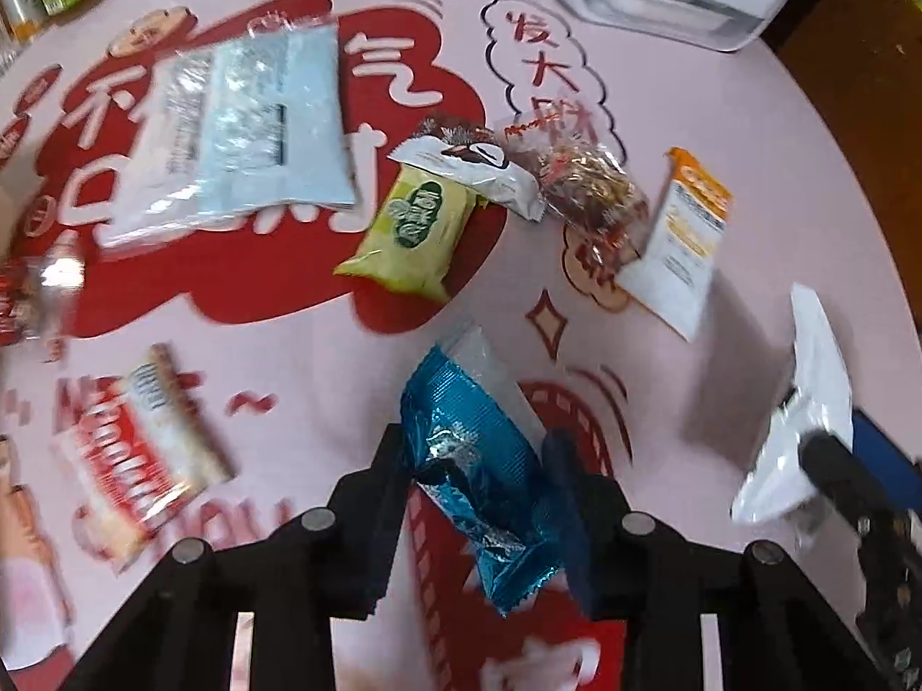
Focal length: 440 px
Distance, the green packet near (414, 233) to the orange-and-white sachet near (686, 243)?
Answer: about 14.4 cm
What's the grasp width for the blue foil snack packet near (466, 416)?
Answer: about 3.0 cm
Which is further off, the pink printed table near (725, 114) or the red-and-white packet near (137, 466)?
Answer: the pink printed table
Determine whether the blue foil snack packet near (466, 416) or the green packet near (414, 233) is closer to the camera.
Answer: the blue foil snack packet
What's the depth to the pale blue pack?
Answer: about 18.5 cm
